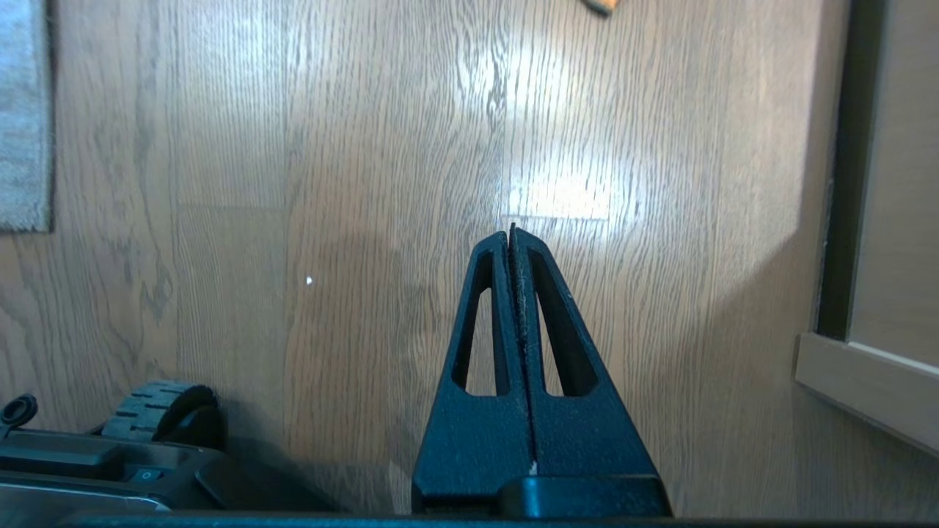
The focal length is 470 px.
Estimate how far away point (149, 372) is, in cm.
57.5
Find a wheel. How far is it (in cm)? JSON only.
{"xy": [167, 413], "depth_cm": 46.9}
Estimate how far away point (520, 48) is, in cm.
54.0
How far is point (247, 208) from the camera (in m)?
0.56
